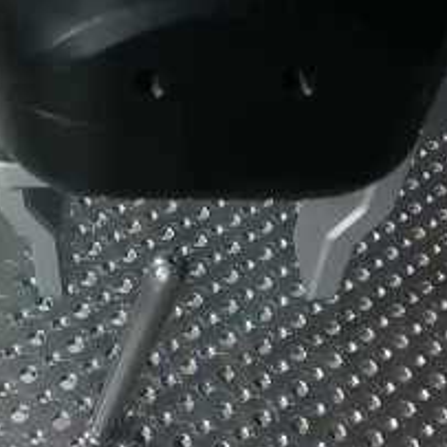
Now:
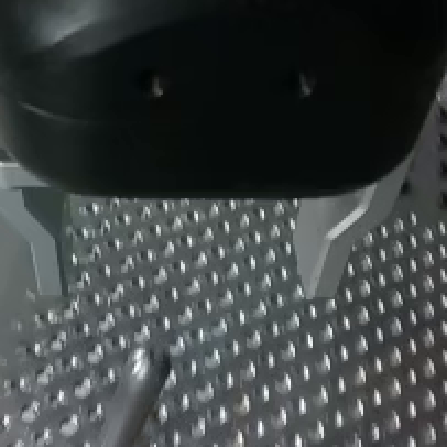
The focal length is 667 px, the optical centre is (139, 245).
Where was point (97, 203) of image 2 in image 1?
hidden
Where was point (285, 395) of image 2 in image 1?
[263, 329]
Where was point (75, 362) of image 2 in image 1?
[65, 322]
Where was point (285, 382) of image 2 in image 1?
[262, 316]
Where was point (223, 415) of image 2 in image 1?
[209, 354]
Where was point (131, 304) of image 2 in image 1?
[109, 262]
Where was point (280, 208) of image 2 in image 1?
hidden
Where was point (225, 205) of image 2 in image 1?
hidden
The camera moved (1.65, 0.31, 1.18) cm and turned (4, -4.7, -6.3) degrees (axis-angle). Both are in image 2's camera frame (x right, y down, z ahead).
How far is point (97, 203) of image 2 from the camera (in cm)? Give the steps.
Match in image 1: hidden, so can't triangulate
Estimated depth ≈ 40.6 cm
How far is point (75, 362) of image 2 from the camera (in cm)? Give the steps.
Match in image 1: (65, 322)
Lens distortion: small
Without the rotation = (65, 322) rotated by (-4, 4.7, 6.3) degrees = (109, 363)
Disparity in x = 109 − 75 = 34 px
Pixels from centre = 109 − 139 = -30 px
Depth = (focal length × move right − pixels from centre × move ahead) ÷ disparity = (667 × 1.65 − (-30) × 1.18) ÷ 34 = (1100.55 − (-35.4)) ÷ 34 = 1135.95 ÷ 34 = 33.4 cm
